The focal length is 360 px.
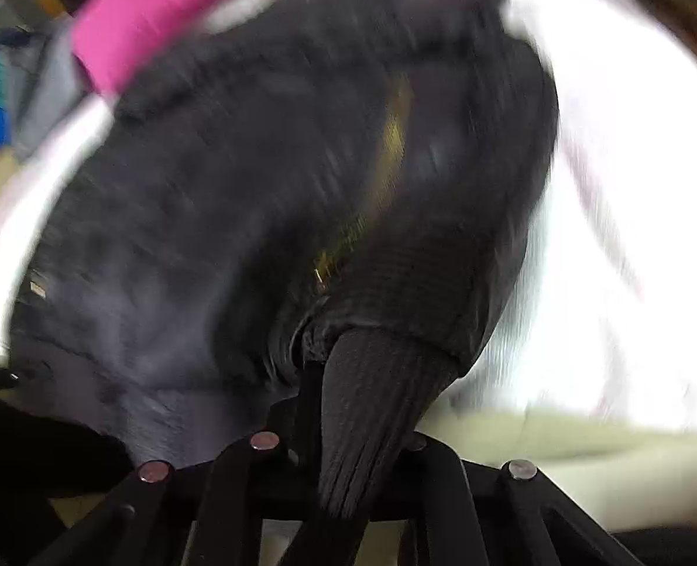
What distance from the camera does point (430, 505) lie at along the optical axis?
5.9cm

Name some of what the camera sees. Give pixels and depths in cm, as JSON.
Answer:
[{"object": "pink pillow", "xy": [150, 3], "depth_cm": 43.1}]

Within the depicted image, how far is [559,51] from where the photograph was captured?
248 mm

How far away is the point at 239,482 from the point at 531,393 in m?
0.153

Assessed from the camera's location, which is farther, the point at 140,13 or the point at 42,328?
the point at 140,13

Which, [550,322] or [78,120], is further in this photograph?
[78,120]

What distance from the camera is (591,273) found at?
0.167 metres

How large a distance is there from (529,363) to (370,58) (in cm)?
21.8

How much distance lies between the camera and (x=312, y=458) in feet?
0.237

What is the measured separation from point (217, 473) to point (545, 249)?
0.617 ft

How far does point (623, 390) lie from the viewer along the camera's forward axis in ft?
0.475

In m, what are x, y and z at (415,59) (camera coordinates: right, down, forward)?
(0.047, -0.151, 0.208)

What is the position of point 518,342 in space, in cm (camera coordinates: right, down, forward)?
(8.8, 3.1, 17.0)

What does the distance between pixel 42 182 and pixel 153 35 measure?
0.341m

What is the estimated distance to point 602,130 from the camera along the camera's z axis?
0.203 m

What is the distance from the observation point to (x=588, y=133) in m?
0.205

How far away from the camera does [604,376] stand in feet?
0.491

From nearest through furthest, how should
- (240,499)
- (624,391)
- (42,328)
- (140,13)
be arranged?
(240,499)
(624,391)
(42,328)
(140,13)
